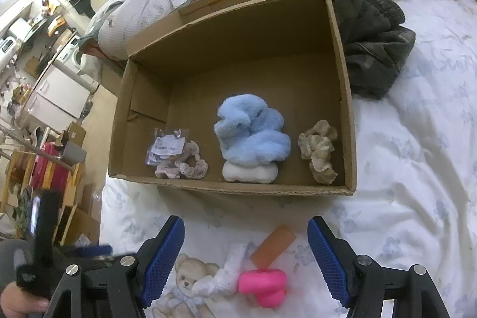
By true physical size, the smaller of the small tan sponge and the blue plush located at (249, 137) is the small tan sponge.
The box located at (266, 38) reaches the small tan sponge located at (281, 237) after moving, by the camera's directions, 0.013 m to the right, 0.234 m down and 0.008 m back.
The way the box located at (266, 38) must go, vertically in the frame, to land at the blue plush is down.
